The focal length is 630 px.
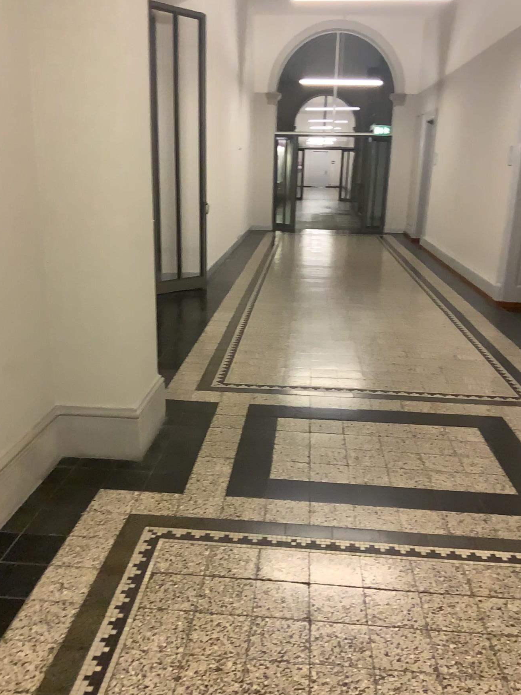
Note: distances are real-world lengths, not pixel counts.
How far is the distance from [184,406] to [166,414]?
0.18 meters

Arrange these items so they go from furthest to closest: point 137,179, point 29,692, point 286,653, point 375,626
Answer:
point 137,179 → point 375,626 → point 286,653 → point 29,692

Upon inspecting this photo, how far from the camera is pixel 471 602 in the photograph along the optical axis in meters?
2.31

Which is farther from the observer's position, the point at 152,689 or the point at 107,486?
the point at 107,486

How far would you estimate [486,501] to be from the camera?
3010 mm

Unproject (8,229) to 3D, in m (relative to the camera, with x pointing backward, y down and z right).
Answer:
(-2.67, -0.50, -1.06)

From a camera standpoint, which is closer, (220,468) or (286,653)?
(286,653)

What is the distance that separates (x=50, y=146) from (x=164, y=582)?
6.56 ft

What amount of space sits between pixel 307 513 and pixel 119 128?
1972mm

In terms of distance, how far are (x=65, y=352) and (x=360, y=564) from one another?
5.85 feet

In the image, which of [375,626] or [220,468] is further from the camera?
[220,468]

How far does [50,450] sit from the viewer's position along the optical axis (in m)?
3.16

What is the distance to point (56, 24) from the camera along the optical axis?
2.82 meters

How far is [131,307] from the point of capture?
3.17 metres

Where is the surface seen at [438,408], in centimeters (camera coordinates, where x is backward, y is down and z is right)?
(-412, 40, 115)

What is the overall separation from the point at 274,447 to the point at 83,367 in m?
1.13

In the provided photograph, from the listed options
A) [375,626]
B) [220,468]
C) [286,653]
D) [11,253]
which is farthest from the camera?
[220,468]

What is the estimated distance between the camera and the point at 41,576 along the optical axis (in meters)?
2.38

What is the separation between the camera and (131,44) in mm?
2848

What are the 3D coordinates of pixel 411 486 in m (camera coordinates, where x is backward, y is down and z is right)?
(-3.15, 0.69, 0.75)

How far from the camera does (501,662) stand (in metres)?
2.03

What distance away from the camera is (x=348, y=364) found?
194 inches

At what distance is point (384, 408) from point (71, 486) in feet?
6.68
